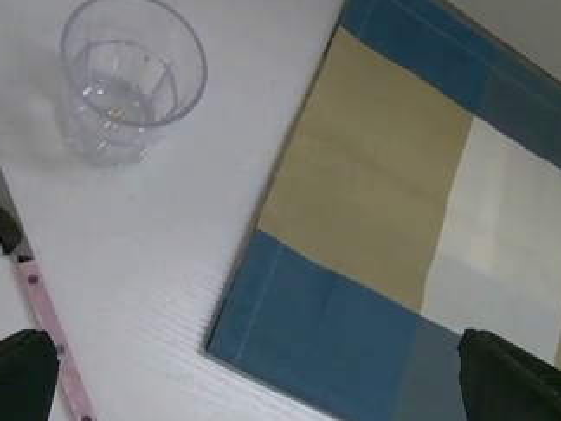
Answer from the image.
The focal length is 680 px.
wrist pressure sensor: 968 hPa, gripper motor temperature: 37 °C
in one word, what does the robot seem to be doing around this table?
unclear
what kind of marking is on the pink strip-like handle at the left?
it has dark round dots spaced along it.
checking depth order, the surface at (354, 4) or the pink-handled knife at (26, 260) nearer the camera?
The pink-handled knife at (26, 260) is closest.
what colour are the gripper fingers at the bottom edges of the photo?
the gripper fingers are black.
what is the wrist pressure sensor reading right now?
the wrist pressure sensor reads 968 hPa.
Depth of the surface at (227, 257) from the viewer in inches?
It's about 18.5 inches away.
